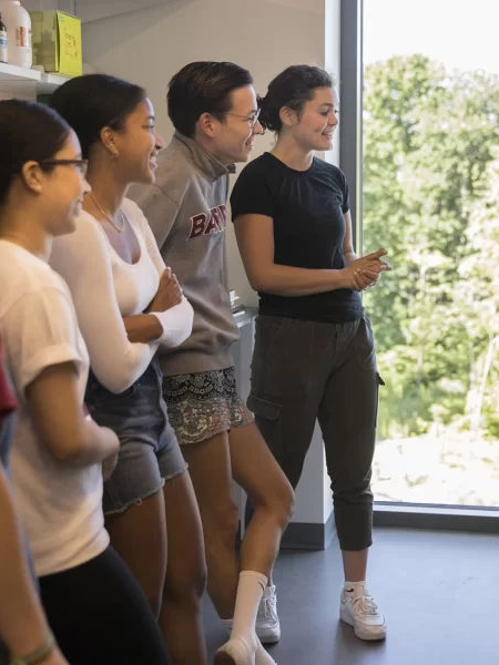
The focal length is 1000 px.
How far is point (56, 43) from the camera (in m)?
2.816
